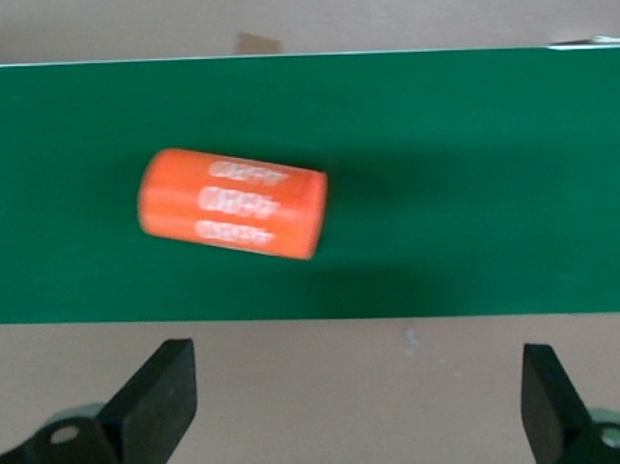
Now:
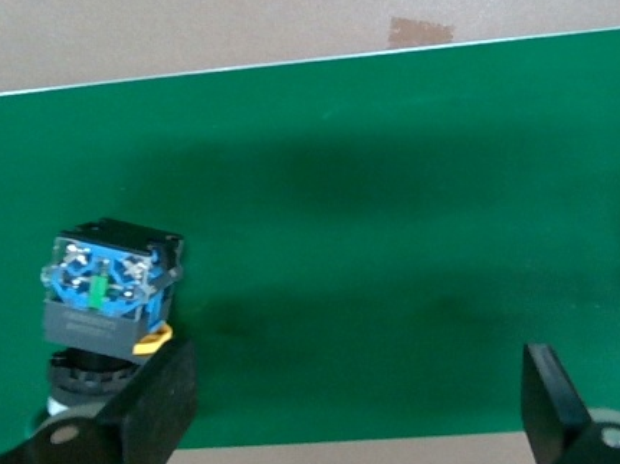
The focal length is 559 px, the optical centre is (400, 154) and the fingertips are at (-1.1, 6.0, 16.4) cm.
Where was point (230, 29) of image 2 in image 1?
[121, 31]
